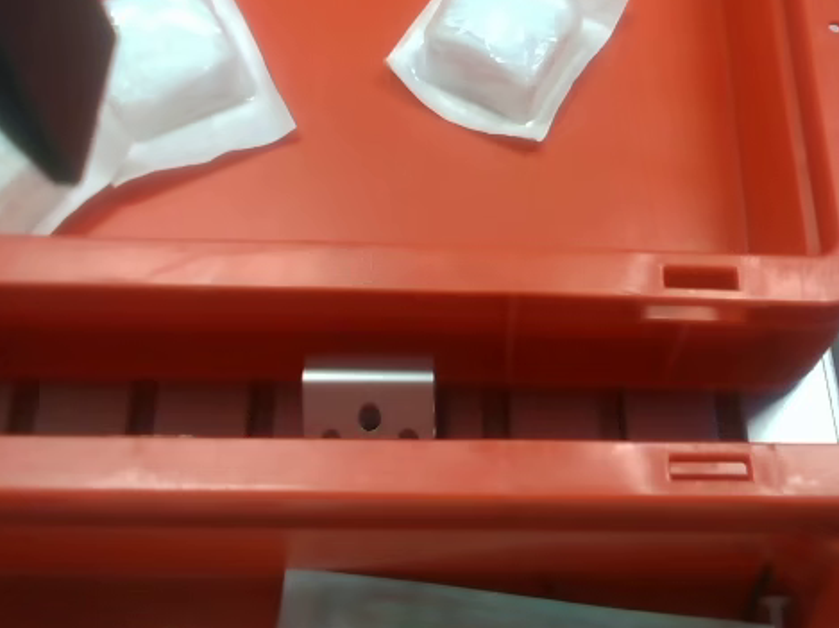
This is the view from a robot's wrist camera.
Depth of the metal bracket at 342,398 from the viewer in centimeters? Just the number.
33.6
